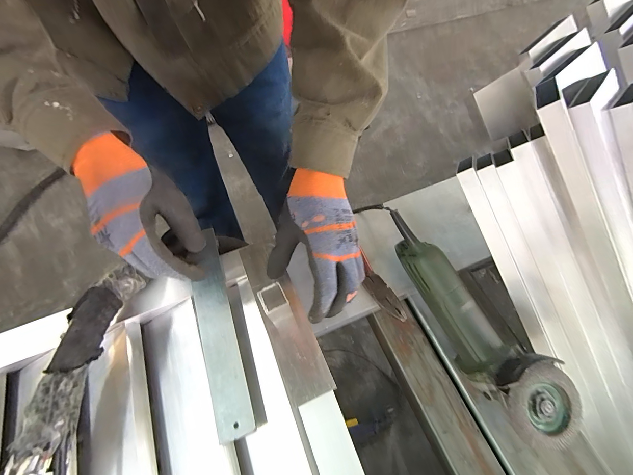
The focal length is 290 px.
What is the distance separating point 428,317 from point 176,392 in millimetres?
371

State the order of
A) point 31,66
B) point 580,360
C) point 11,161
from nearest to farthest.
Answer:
point 31,66
point 580,360
point 11,161

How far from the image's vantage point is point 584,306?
0.376 metres

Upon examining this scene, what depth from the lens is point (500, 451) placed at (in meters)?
0.384

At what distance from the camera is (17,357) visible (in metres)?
0.482

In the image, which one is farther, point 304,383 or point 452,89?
point 452,89

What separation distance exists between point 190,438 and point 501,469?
1.292ft

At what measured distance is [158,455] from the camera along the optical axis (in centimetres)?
31.2

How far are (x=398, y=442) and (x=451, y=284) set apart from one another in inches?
29.36

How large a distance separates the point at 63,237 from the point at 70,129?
128.2cm

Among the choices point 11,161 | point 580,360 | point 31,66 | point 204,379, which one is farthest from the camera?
point 11,161

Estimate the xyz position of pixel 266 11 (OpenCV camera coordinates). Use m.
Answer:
(-0.074, -0.333, 0.425)

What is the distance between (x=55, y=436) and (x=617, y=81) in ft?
2.296

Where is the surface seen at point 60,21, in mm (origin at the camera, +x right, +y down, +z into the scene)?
(-323, -273, 364)

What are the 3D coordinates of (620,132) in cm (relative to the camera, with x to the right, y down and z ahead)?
(34.9, -12.0, 33.1)

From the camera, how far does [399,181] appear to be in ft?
4.283

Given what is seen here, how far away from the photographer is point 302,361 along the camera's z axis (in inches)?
12.67

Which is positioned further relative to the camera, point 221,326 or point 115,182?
point 221,326

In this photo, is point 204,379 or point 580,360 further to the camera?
point 580,360

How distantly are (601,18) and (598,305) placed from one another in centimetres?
37.6

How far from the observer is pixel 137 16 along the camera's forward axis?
1.140ft

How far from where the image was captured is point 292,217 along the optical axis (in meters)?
0.310

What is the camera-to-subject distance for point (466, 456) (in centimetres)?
38.2
